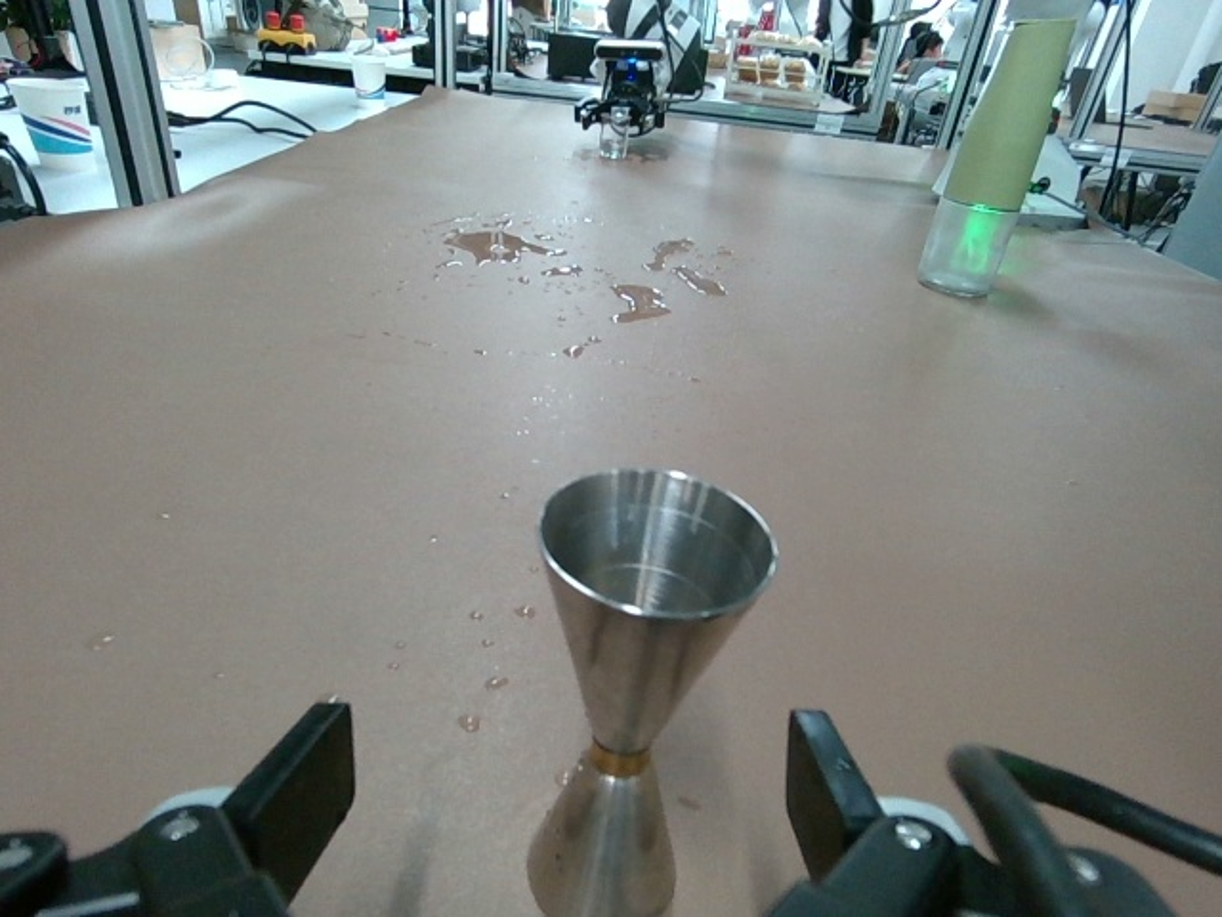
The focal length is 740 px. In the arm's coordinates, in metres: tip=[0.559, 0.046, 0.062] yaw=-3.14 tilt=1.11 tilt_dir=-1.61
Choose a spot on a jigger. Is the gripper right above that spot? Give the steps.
Jigger: pixel (650, 726)
Going straight down, the gripper lands at: (570, 746)
Error right in the image ≈ 0.017 m
Error up in the image ≈ -0.001 m
Image right, in the arm's axes = (cos(yaw), sin(yaw)) = (cos(-3.14), sin(-3.14)) = (-1.000, -0.002)
Image up, in the arm's axes = (-sin(yaw), cos(yaw)) = (0.002, -1.000)
Move = error right * image right + error up * image up = 0.017 * (-1.000, -0.002) + (-0.001) * (0.002, -1.000) = (-0.017, 0.001) m
Goal = tip + move = (0.559, 0.046) + (-0.017, 0.001) = (0.542, 0.047) m
Length of the move = sqrt((-0.017)^2 + 0.001^2) = 0.017 m
Lined up (within 0.02 m)? 0.017 < 0.02, so yes
